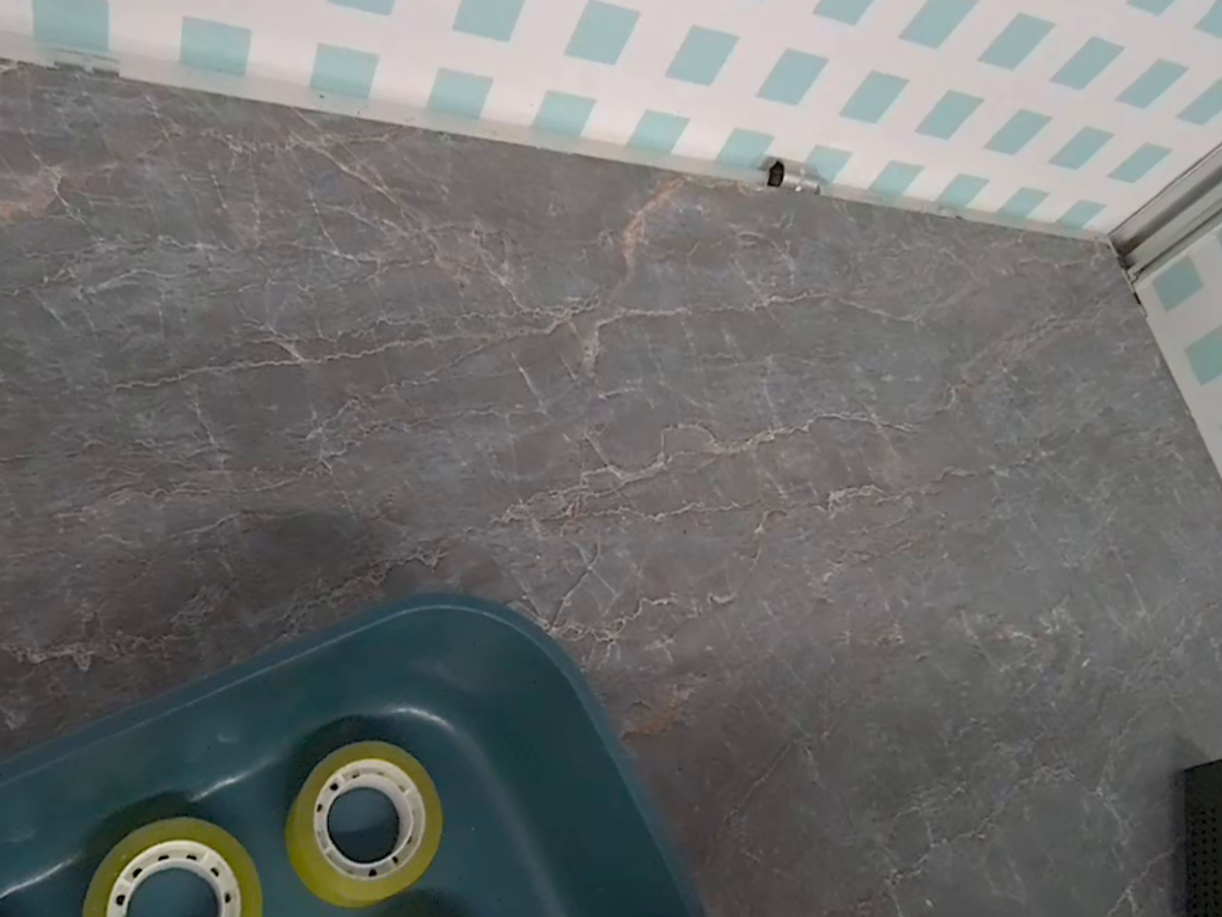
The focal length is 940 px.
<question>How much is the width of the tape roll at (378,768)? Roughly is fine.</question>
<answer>Somewhere near 5 cm.</answer>
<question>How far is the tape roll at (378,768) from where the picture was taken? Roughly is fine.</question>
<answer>The camera is 31 cm from the tape roll at (378,768).</answer>
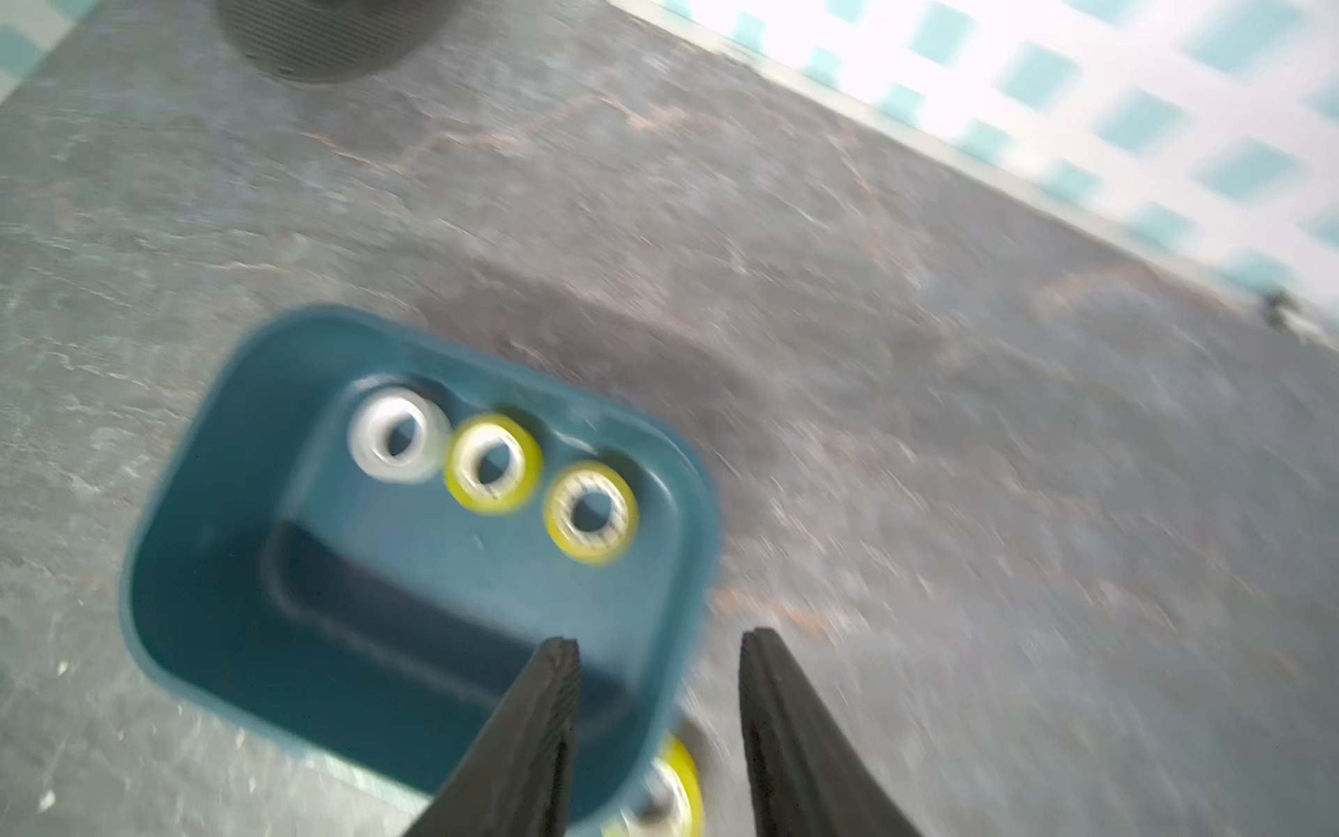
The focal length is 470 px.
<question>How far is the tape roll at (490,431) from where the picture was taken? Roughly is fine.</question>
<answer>The camera is 26 cm from the tape roll at (490,431).</answer>
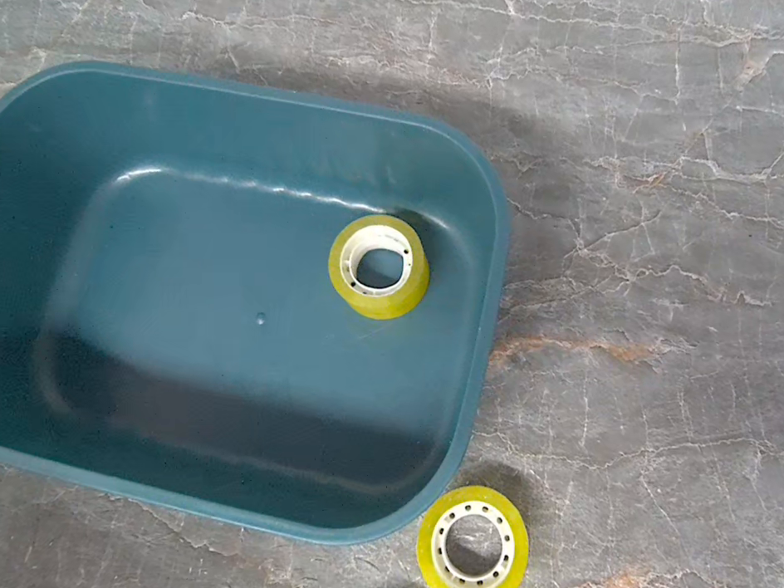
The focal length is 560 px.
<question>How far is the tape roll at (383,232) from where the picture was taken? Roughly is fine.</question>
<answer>The camera is 28 cm from the tape roll at (383,232).</answer>
